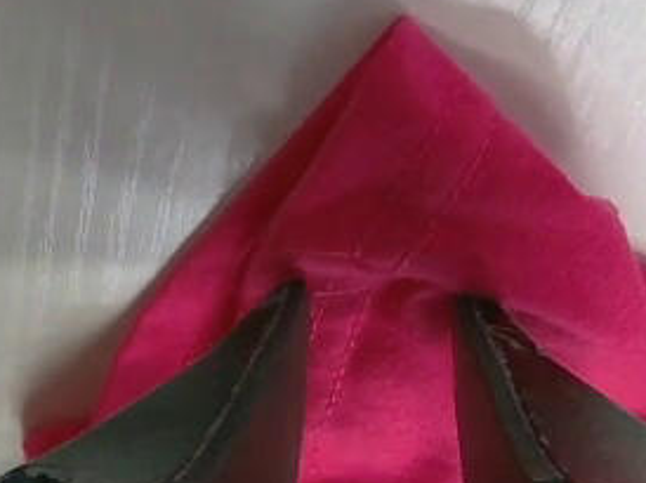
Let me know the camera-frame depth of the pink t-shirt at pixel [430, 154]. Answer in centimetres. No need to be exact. I'd estimate 14 cm.
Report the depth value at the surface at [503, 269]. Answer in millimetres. Maybe 144 mm.
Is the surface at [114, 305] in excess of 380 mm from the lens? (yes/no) no
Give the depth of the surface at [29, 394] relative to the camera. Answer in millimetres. Around 184 mm.
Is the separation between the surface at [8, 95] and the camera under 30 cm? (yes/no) yes
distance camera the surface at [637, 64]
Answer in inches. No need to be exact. It's 5 in away.
